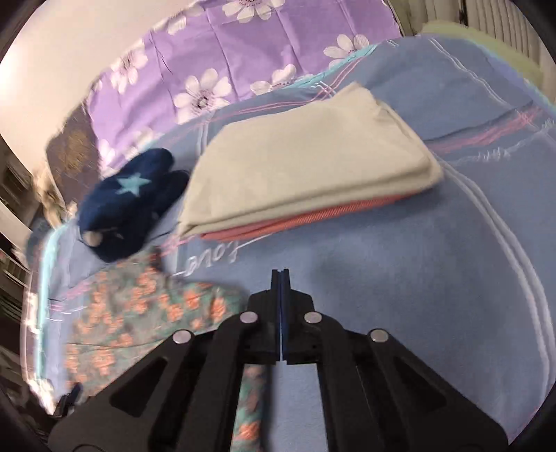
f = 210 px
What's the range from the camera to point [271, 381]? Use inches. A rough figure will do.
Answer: 5
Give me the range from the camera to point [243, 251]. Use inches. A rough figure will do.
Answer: 8
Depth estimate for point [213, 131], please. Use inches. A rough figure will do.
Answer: 16
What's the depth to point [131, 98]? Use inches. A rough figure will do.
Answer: 25
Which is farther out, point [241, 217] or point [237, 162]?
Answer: point [237, 162]
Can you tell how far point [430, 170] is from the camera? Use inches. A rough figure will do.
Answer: 5
